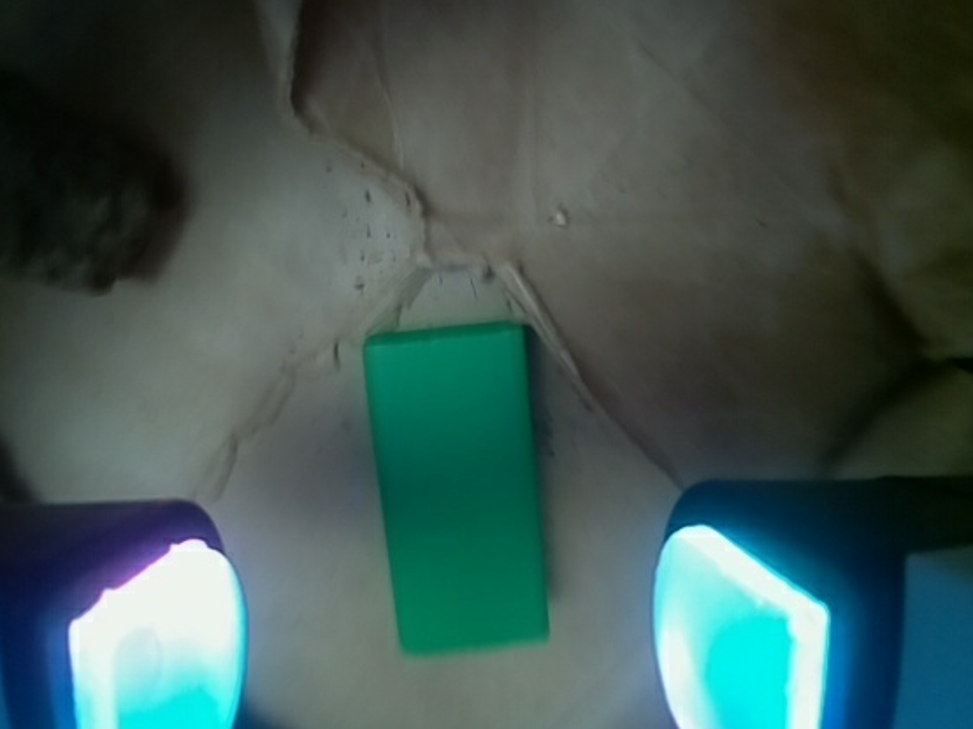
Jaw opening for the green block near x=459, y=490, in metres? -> around 0.029 metres
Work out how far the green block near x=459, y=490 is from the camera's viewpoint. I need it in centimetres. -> around 10.5 centimetres
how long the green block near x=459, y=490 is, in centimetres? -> around 6.0 centimetres
